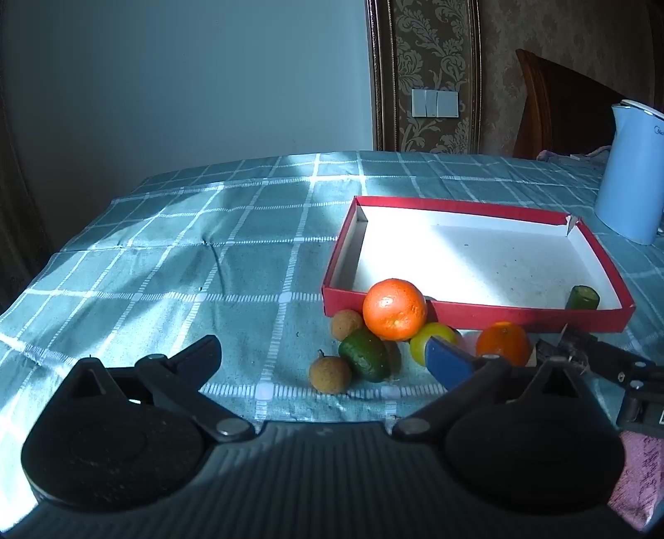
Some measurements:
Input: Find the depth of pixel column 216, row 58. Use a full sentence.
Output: The photo places pixel column 216, row 58 at a depth of 70.1 cm.
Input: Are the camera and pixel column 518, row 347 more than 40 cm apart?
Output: No
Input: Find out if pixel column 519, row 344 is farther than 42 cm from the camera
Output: No
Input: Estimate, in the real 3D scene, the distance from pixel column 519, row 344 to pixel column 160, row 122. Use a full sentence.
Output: The distance from pixel column 519, row 344 to pixel column 160, row 122 is 97.6 cm.
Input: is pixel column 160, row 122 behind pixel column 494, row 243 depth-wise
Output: Yes
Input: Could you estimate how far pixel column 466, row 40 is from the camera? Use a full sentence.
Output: By my estimate, pixel column 466, row 40 is 72.5 cm from the camera.
